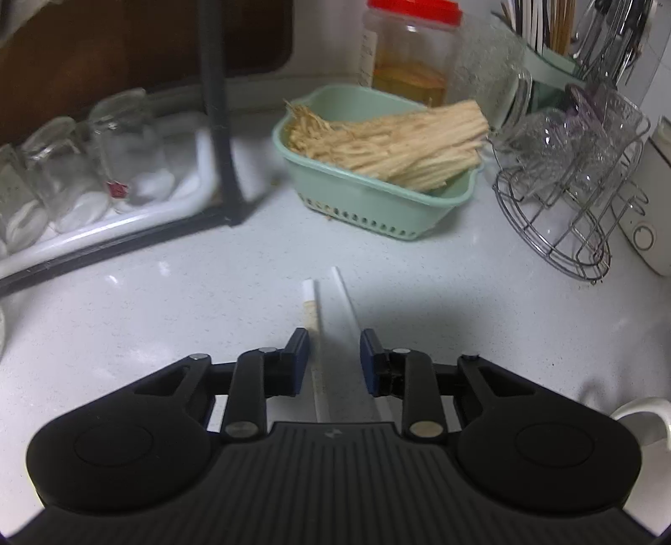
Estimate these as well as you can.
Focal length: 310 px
Question: Estimate how far from the lens the spot at column 272, row 332 is.
Answer: around 182 mm

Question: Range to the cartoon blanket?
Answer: no cartoon blanket in this image

Question: What is the depth value of the spot at column 315, row 143?
Answer: around 208 mm

Question: Check whether the camera can see a red-lidded jar.
Answer: yes

